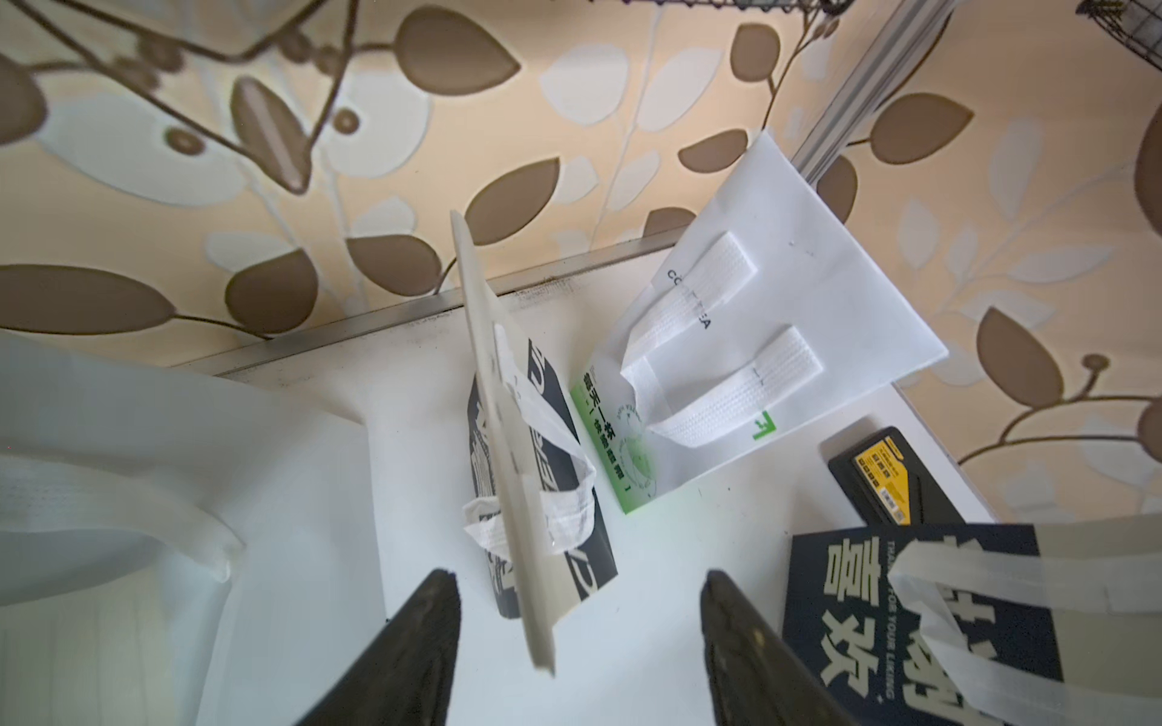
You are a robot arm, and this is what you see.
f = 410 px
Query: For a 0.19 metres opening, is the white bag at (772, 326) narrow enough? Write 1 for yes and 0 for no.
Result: 1
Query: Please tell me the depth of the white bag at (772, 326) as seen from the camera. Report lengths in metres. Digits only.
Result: 0.216
